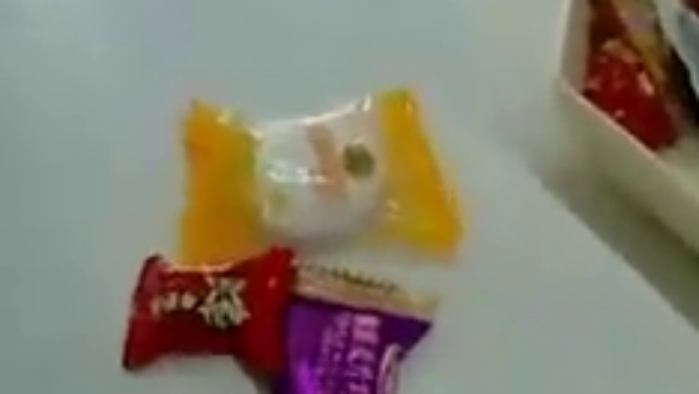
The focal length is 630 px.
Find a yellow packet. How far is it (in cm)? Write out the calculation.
Position in the image: (350, 174)
Opposite edges: (185, 177), (442, 174)
Size in the image = sqrt((442 - 185)^2 + (177 - 174)^2) = 257 px
True size ≈ 7.1 cm
Depth = focal length * true size / size in the image = 630 * 7.1 / 257 = 17.4 cm
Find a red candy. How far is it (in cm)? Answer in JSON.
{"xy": [192, 308], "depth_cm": 14.3}
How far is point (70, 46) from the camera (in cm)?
22.5
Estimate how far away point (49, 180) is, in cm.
18.3
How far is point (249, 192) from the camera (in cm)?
16.3
